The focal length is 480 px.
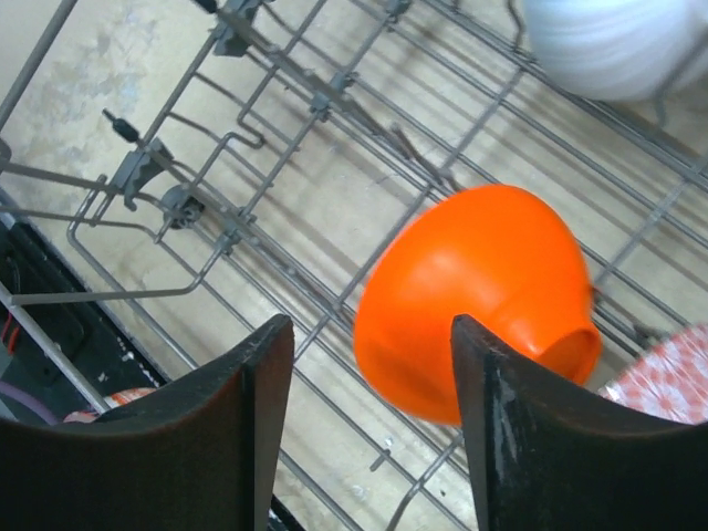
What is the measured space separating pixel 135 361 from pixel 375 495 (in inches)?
8.66

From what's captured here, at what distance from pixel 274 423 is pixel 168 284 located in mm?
302

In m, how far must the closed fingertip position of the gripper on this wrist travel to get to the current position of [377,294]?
0.03

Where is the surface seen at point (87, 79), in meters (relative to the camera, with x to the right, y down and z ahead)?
(-0.227, -0.159, 0.421)

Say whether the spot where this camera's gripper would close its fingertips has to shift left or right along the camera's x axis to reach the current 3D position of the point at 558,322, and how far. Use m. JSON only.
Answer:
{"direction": "right", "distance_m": 0.066}

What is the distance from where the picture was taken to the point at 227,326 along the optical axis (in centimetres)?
37.5

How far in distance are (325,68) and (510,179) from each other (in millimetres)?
156

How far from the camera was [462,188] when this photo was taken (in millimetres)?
315

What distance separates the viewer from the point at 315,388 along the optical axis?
1.107ft

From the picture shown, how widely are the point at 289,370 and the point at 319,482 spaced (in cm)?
24.5

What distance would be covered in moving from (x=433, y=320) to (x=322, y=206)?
0.642ft

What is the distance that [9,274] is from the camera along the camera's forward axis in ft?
1.38

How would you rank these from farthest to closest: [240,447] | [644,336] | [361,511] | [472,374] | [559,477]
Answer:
[361,511] > [644,336] > [472,374] > [240,447] > [559,477]

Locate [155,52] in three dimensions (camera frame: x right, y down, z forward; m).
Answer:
(-0.161, -0.173, 0.398)

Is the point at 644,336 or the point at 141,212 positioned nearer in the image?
the point at 644,336

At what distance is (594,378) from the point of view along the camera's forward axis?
0.29m

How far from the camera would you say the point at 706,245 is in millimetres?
241

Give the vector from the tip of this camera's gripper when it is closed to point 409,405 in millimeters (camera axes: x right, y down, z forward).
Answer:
(17, 39, 43)

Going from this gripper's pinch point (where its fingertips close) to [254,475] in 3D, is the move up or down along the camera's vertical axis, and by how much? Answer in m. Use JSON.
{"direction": "down", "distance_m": 0.026}

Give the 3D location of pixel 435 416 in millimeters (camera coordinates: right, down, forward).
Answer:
(33, 61, 192)

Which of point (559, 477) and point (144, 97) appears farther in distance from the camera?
point (144, 97)

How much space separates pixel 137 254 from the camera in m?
0.40

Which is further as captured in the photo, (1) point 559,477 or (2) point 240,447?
(2) point 240,447

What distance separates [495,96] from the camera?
30.3cm

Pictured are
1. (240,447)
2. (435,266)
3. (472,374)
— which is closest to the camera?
(240,447)

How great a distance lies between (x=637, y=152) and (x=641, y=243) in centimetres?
5.6

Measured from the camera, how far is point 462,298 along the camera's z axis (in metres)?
0.17
